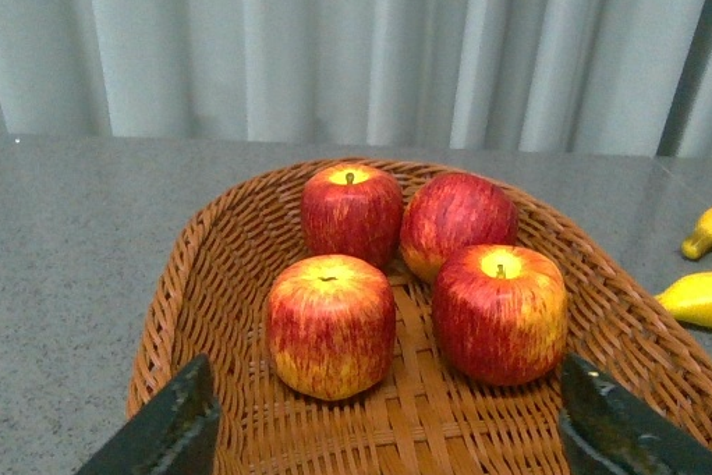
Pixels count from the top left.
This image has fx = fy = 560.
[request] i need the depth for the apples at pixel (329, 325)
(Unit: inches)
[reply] approx. 9.8 in
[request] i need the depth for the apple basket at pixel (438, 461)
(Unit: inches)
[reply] approx. 10.0 in
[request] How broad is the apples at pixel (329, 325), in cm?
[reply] approx. 6.3 cm
